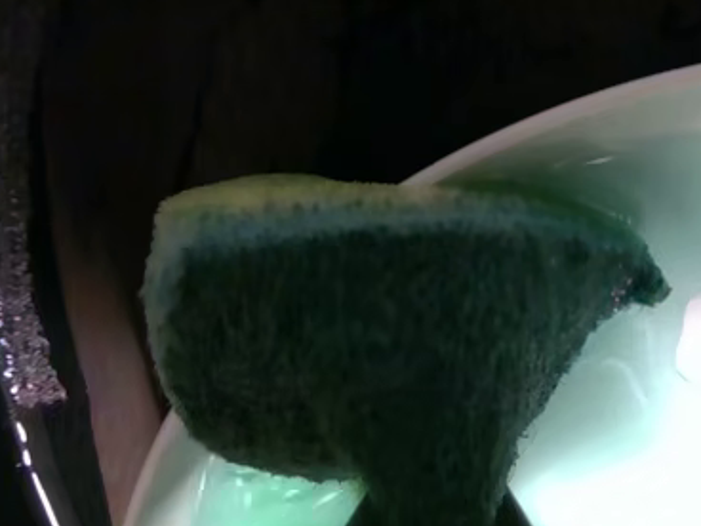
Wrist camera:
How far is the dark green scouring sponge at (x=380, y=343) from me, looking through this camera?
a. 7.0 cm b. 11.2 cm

a

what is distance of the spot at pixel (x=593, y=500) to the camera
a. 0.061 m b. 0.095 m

b

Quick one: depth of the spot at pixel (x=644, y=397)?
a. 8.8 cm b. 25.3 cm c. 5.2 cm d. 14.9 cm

a

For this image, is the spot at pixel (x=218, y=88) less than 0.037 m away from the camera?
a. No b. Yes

a

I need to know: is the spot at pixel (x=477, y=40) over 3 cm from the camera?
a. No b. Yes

b

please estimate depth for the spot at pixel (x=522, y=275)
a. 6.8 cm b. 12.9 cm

a

